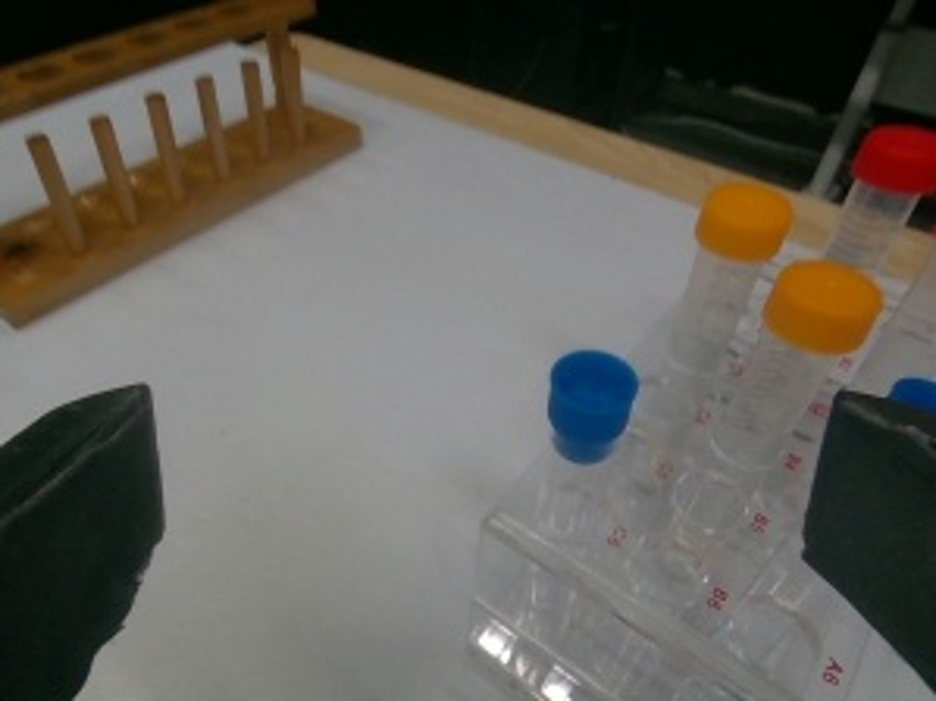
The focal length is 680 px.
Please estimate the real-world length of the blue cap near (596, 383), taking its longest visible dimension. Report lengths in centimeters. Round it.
It comes to about 2 cm.
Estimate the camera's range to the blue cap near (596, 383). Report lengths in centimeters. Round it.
Roughly 13 cm from the viewpoint.
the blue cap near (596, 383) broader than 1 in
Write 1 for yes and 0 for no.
0
